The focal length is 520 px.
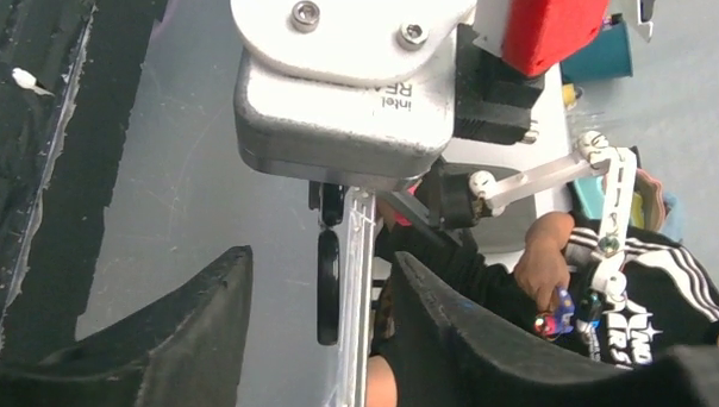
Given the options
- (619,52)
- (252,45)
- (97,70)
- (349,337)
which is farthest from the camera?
(619,52)

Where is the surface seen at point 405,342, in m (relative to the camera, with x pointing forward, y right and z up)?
(0.119, 0.010, -0.032)

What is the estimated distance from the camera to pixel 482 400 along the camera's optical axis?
0.064m

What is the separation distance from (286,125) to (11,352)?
312mm

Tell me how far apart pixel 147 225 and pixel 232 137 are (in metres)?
0.145

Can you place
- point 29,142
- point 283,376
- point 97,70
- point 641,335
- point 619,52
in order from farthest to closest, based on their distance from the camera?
point 619,52 > point 641,335 > point 283,376 > point 97,70 > point 29,142

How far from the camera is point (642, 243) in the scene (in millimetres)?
1074

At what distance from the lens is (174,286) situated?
1.415 ft

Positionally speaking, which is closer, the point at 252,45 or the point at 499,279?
the point at 252,45

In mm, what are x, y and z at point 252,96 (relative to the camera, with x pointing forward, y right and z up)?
(93, -20, 20)

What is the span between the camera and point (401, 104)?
0.095m

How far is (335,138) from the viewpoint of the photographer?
9.5cm

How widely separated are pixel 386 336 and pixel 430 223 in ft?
0.804

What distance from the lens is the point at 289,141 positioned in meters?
0.098

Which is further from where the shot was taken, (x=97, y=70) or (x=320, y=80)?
(x=97, y=70)

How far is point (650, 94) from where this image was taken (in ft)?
8.640

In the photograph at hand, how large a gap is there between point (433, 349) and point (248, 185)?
0.469 metres

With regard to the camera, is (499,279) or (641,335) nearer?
(641,335)

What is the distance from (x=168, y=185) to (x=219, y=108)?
10.8 cm

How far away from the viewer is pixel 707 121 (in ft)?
8.209

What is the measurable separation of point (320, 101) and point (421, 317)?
45 millimetres

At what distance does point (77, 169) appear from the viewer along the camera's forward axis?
359mm

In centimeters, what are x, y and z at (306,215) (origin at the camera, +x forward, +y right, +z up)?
(63.7, -6.6, -1.5)
